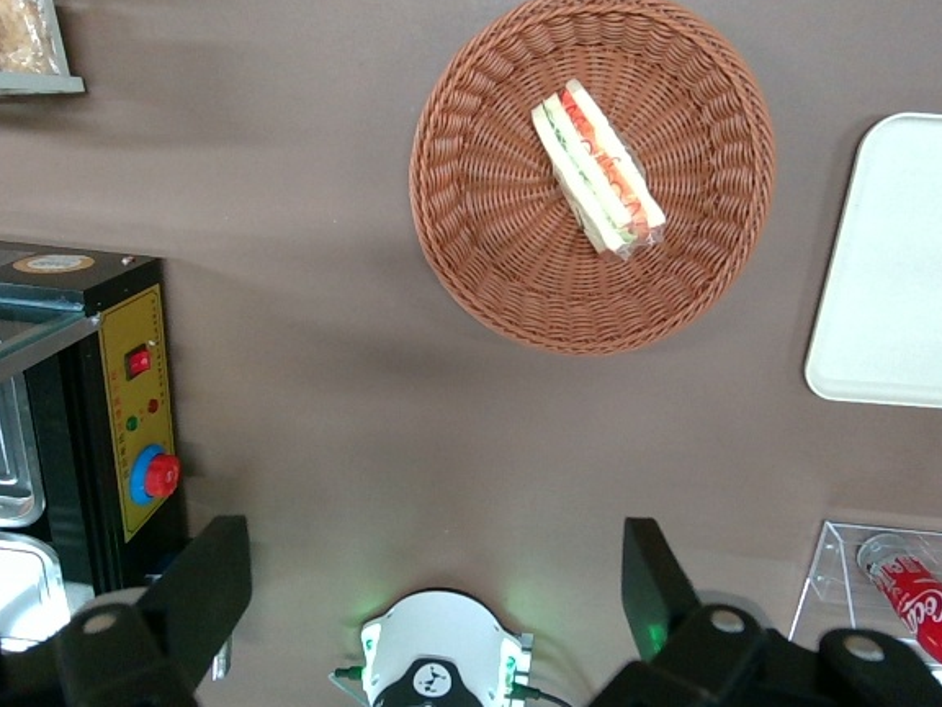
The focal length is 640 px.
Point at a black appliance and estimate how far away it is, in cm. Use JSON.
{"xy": [58, 398], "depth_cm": 51.7}
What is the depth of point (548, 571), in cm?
70.9
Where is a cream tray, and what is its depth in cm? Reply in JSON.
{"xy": [926, 265], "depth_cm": 57.0}
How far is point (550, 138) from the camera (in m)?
0.50
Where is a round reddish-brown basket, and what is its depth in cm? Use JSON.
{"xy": [484, 233], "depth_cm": 57.5}
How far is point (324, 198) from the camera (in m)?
0.58
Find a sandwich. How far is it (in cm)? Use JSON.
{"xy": [599, 177], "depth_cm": 47.0}
